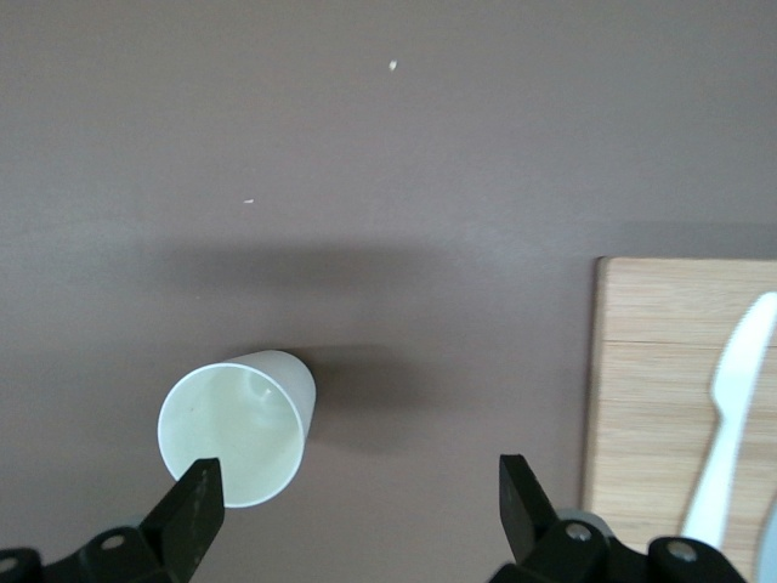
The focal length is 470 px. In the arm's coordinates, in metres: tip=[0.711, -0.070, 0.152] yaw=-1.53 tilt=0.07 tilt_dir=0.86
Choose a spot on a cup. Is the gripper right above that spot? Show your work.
Cup: pixel (240, 412)
Spot straight below the gripper: (385, 368)
Error right in the image ≈ -0.096 m
Error up in the image ≈ -0.028 m
Image right, in the arm's axes = (cos(yaw), sin(yaw)) = (cos(-1.53), sin(-1.53)) = (0.041, -0.999)
Image up, in the arm's axes = (-sin(yaw), cos(yaw)) = (0.999, 0.041)
Move = error right × image right + error up × image up = -0.096 × (0.041, -0.999) + (-0.028) × (0.999, 0.041) = (-0.032, 0.095) m
Goal = tip + move = (0.711, -0.070) + (-0.032, 0.095) = (0.679, 0.025) m
Distance to move = √((-0.032)² + 0.095²) = 0.100 m
Lined up (within 0.02 m)? 0.100 ≥ 0.02, so no
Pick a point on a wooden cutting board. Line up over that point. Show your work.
Wooden cutting board: pixel (668, 312)
Spot straight below the gripper: (385, 368)
Error right in the image ≈ 0.174 m
Error up in the image ≈ 0.037 m
Image right, in the arm's axes = (cos(yaw), sin(yaw)) = (cos(-1.53), sin(-1.53)) = (0.041, -0.999)
Image up, in the arm's axes = (-sin(yaw), cos(yaw)) = (0.999, 0.041)
Move = error right × image right + error up × image up = 0.174 × (0.041, -0.999) + 0.037 × (0.999, 0.041) = (0.044, -0.172) m
Goal = tip + move = (0.711, -0.070) + (0.044, -0.172) = (0.755, -0.242) m
Distance to move = √(0.044² + (-0.172)²) = 0.178 m
Lined up already (within 0.02 m)? 0.178 ≥ 0.02, so no
